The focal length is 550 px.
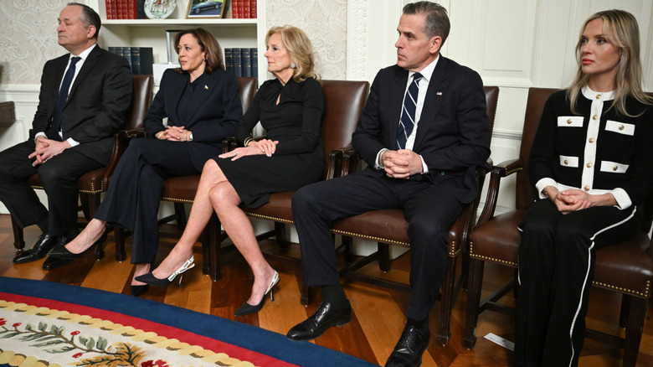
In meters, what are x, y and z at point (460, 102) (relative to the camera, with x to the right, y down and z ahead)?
(0.58, -0.35, 2.39)

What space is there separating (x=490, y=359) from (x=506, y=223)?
0.53 meters

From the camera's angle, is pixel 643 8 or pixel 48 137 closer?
pixel 643 8

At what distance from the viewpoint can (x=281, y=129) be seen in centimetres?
292

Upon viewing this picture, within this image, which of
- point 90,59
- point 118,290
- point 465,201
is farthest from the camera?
point 90,59

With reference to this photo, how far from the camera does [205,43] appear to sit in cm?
315

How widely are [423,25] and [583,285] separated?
48.7 inches

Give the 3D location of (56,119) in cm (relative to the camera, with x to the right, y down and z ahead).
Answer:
(-164, -39, 335)

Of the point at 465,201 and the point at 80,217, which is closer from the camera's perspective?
the point at 465,201

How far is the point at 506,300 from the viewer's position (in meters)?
2.64

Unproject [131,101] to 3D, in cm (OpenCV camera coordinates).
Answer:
(-120, -50, 340)

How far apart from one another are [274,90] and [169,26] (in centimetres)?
134

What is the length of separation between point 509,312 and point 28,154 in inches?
109

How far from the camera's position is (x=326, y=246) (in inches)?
91.7

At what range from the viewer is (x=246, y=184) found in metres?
2.58

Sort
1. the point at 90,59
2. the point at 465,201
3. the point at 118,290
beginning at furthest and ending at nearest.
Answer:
the point at 90,59 → the point at 118,290 → the point at 465,201

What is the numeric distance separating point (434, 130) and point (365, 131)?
38 centimetres

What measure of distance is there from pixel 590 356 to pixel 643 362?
7.3 inches

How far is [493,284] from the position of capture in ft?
9.33

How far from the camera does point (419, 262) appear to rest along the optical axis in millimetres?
2082

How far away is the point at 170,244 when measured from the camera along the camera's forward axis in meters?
3.44

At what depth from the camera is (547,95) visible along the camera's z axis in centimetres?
248
